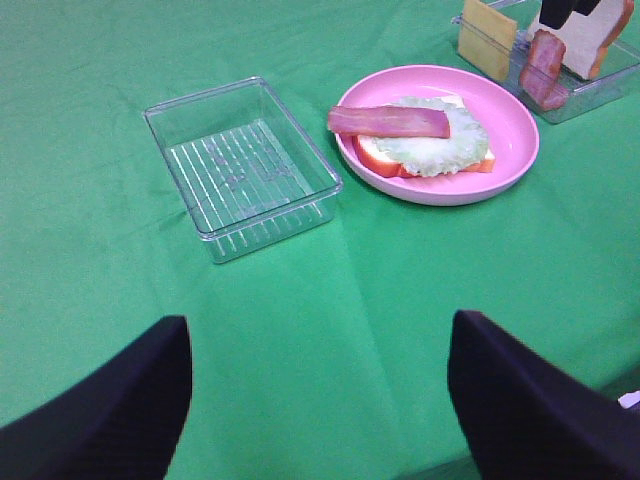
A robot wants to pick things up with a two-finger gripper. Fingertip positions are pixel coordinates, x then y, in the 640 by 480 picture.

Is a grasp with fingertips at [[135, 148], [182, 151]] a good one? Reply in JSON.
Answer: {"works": true}

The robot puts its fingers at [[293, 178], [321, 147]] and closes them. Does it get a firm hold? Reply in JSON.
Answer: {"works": false, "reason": "off_balance"}

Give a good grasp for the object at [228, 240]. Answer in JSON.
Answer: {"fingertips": [[258, 138], [325, 146]]}

